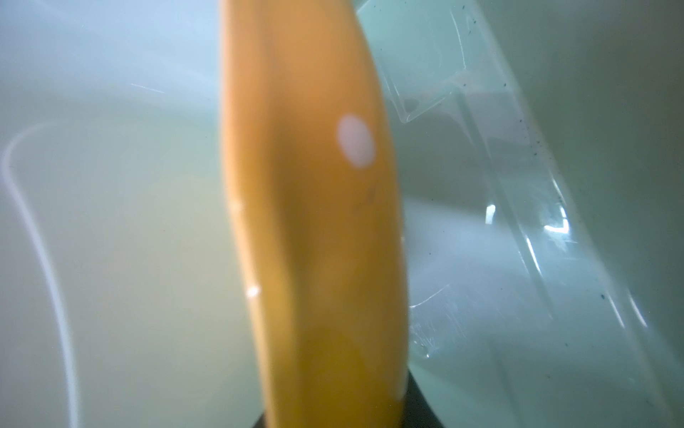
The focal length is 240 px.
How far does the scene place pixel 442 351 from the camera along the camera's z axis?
15.1cm

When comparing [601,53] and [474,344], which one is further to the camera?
[474,344]

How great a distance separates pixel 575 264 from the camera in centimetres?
11.4

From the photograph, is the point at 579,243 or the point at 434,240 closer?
the point at 579,243

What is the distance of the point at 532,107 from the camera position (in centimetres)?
11.8

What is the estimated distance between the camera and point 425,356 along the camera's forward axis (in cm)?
15.7

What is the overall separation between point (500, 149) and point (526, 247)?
50 millimetres

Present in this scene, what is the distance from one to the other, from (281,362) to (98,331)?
13.4 centimetres

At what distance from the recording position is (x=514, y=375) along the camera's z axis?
0.13 m

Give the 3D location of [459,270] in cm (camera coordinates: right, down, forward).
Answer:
(6.8, 3.6, 14.2)

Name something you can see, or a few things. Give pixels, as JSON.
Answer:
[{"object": "plate", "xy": [314, 222]}]

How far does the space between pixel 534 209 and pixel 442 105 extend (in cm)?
7.1

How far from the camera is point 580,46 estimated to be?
0.11 m

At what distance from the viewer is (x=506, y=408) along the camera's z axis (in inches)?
5.28

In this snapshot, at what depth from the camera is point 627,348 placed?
0.350 feet

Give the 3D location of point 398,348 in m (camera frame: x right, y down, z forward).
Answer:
(0.016, 0.040, 0.071)
